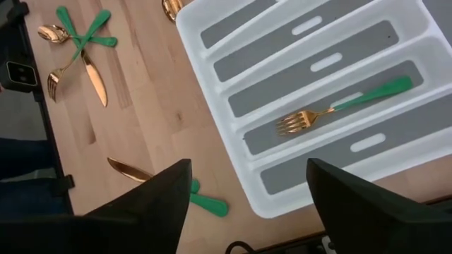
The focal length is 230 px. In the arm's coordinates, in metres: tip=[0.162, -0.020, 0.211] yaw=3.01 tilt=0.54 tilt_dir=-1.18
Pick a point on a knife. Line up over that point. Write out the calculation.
Knife: at (131, 169)
Spot straight below the gripper: (278, 157)
Offset right in the picture ≈ -0.242 m
Offset up in the picture ≈ -0.025 m
Picture right, in the arm's axes = (cos(yaw), sin(yaw)) = (cos(3.01), sin(3.01)) = (-0.991, 0.131)
Picture up, in the arm's axes = (-sin(yaw), cos(yaw)) = (-0.131, -0.991)
Move = offset right · picture right + offset up · picture up = -0.242 · (-0.991, 0.131) + (-0.025) · (-0.131, -0.991) = (0.243, -0.007) m
Target = tip + move = (0.162, -0.020) + (0.243, -0.007) = (0.405, -0.027) m
Length of the move = √(0.243² + (-0.007)²) = 0.243 m
Lined up before the move (within 0.02 m)? 0.243 ≥ 0.02, so no
